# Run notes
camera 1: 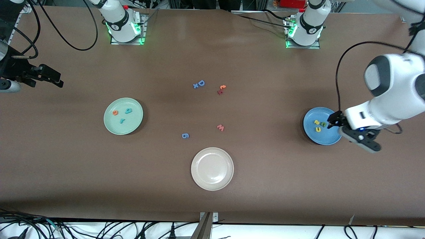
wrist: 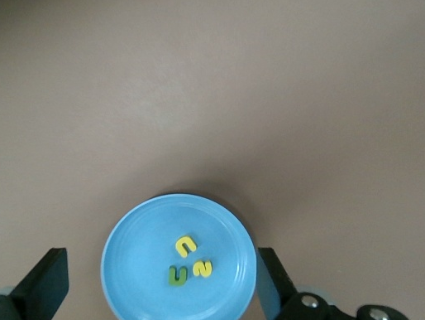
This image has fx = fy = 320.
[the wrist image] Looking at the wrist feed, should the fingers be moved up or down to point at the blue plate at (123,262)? Down.
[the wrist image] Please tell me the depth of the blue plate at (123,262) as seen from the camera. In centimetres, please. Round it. 42 cm.
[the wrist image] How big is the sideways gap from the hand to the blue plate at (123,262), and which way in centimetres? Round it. Left by 7 cm.
